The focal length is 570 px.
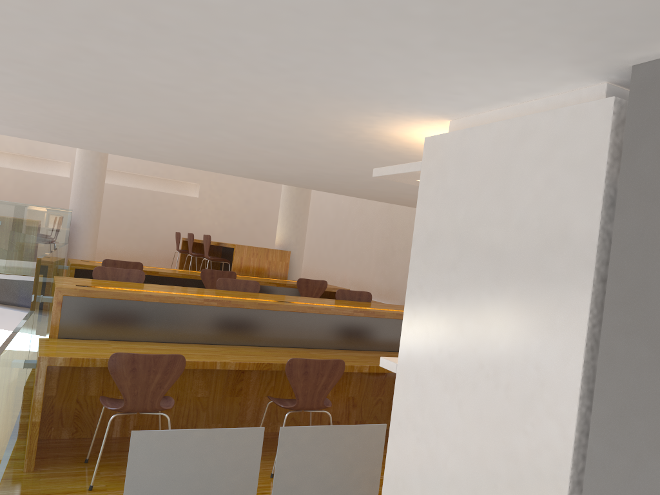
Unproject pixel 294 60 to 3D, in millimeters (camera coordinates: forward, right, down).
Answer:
(710, -44, -232)

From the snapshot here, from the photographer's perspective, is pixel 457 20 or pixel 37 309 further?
pixel 37 309

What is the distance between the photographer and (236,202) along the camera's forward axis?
1097 centimetres

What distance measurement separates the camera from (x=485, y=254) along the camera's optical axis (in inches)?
30.1

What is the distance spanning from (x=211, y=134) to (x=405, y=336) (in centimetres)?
66

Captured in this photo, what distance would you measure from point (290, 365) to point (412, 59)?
2.83 m

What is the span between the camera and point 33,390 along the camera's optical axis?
3.17 metres

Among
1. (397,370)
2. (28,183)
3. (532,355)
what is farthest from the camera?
(28,183)

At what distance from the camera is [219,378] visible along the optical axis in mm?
3907

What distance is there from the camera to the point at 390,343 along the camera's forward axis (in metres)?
4.57

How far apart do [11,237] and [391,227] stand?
507 cm

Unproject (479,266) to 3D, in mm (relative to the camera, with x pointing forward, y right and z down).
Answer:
(772, 202, 26)

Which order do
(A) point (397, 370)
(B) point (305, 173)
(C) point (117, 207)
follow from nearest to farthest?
(A) point (397, 370), (B) point (305, 173), (C) point (117, 207)

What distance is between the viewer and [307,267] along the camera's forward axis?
11.3m

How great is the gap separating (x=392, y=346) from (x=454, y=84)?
3.99 metres

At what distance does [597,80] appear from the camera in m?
0.65

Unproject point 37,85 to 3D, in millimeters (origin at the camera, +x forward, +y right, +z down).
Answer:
(1013, -519, -287)

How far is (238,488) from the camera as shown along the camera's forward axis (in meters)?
2.02

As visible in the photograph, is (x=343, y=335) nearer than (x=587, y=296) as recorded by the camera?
No

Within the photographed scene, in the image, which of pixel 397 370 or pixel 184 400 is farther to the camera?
pixel 184 400

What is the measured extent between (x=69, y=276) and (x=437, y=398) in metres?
5.58

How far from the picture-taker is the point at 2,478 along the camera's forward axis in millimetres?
2850

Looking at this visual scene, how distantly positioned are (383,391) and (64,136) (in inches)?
136
